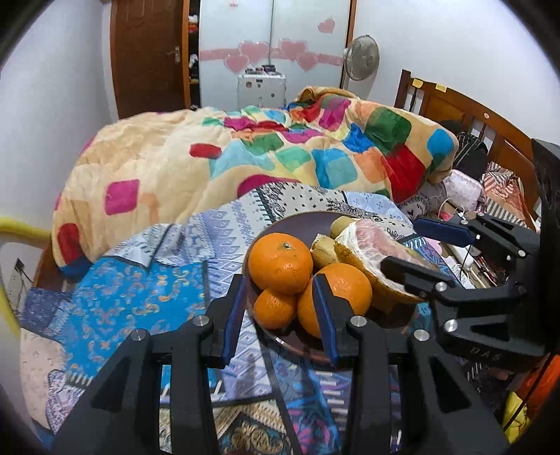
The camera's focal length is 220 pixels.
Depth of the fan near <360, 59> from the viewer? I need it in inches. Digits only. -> 46.7
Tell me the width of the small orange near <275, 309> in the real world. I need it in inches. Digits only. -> 1.3
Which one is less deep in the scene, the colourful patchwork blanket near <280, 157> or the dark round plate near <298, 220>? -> dark round plate
